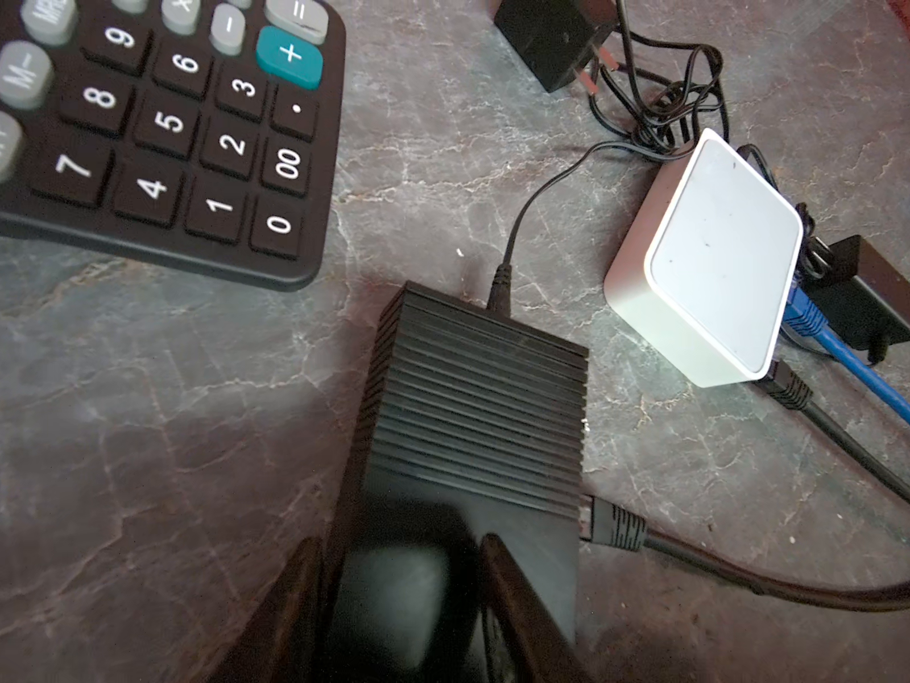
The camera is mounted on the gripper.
Relative to the gripper's fingertips, the switch seen at [480, 402] is positioned 24 millimeters to the right, 24 millimeters up and 28 millimeters forward.
